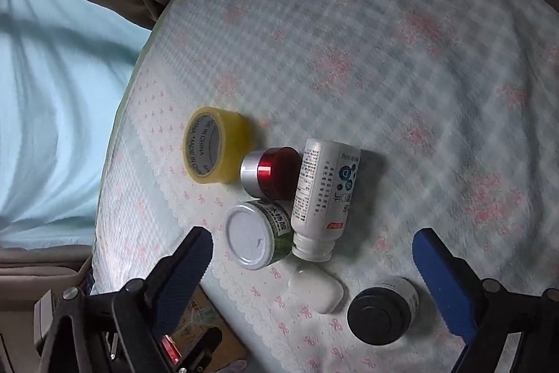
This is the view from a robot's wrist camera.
Q1. If a gradient fades the image to black at its bottom edge, which of the smooth white cap at column 311, row 284 or the white plastic bottle at column 330, row 165 would be dimmed more?
A1. the smooth white cap

Q2. If the small black-lidded jar at column 381, row 313 gets towed away from the middle of the image, which side goes last, left or right?
A2. left

